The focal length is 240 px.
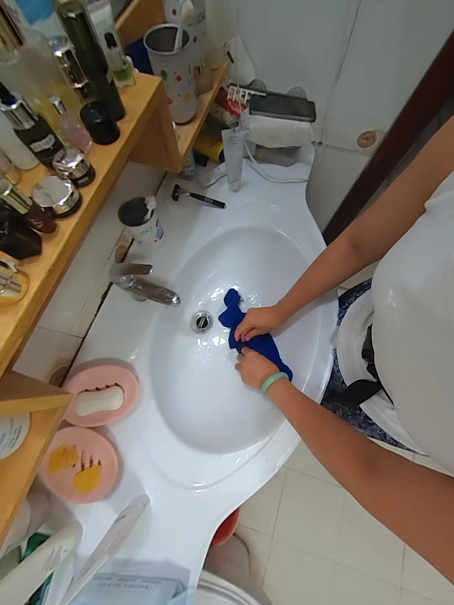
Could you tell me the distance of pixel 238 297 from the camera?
67.7 centimetres

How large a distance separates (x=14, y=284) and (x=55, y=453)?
15.69 inches

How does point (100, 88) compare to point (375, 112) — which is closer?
point (100, 88)

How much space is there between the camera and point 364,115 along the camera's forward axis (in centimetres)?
62.6

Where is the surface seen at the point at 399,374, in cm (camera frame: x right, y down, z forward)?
(18.3, 7.6, 25.0)

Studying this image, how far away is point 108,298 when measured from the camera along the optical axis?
22.78 inches

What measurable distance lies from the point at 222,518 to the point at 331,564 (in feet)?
4.139

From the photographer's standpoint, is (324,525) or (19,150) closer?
(19,150)

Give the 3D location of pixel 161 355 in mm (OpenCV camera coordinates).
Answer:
(-176, 142, 636)

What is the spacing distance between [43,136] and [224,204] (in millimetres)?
449

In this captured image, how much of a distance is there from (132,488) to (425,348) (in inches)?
21.44

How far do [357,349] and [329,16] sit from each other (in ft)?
2.461

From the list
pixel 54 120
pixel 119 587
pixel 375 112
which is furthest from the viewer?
pixel 375 112

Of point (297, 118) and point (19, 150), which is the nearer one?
point (19, 150)

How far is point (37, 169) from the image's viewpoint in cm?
28.1

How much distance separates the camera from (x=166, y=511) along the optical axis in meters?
0.458

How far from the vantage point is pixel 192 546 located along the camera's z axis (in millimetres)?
440

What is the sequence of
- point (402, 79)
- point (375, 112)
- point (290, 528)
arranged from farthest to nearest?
1. point (290, 528)
2. point (375, 112)
3. point (402, 79)

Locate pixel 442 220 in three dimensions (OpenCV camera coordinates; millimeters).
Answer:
(189, -72, 209)

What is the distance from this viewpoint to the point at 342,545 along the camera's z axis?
1.199 metres

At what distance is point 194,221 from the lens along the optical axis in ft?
2.163

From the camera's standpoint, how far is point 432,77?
0.512 meters

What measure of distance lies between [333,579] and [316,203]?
1.760 metres
